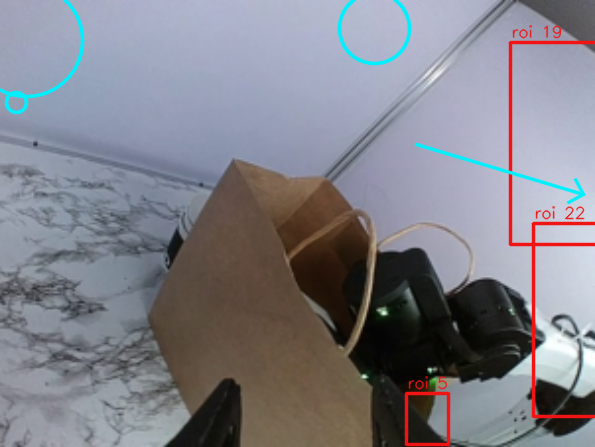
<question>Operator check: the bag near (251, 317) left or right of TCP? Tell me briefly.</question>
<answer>Left, as far as I can tell.</answer>
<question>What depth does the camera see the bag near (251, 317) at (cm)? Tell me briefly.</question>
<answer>Around 25.6 centimeters.</answer>
